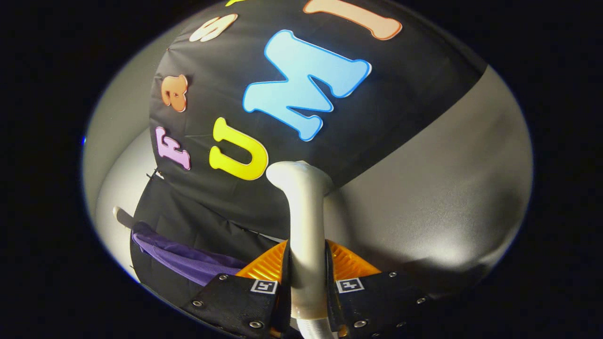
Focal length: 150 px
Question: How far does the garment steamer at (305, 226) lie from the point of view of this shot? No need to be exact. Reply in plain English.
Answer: Maybe 126 millimetres.

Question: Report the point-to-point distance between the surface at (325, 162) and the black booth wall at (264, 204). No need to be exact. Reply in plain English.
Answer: Just about 452 millimetres.

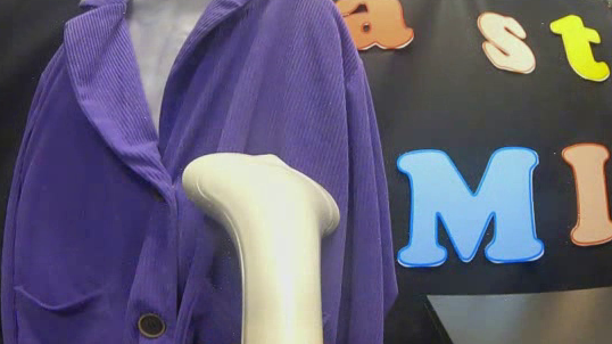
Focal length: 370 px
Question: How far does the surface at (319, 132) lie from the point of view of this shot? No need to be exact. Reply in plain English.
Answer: Maybe 297 millimetres.

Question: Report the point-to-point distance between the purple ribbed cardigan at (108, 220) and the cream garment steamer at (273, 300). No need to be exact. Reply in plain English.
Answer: Just about 220 millimetres.

